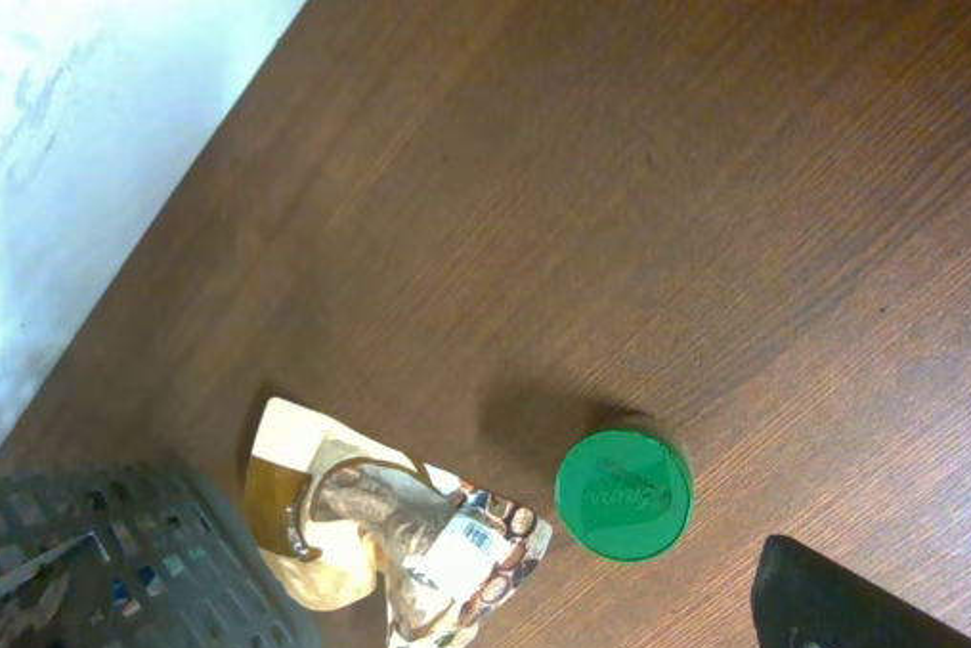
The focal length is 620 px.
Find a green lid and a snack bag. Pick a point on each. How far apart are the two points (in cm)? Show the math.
Green lid: at (624, 488), depth: about 30.5 cm
Snack bag: at (356, 513), depth: about 41.6 cm
Offset in the image plane: about 15.3 cm
Depth offset = 41.6 - 30.5 = 11.1 cm
Straight-line distance = sqrt(offset in the image plane^2 + depth offset^2) = sqrt(15.3^2 + 11.1^2) = 18.9 cm
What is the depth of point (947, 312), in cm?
32.3
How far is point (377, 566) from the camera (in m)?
0.416
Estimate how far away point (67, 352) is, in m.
0.572
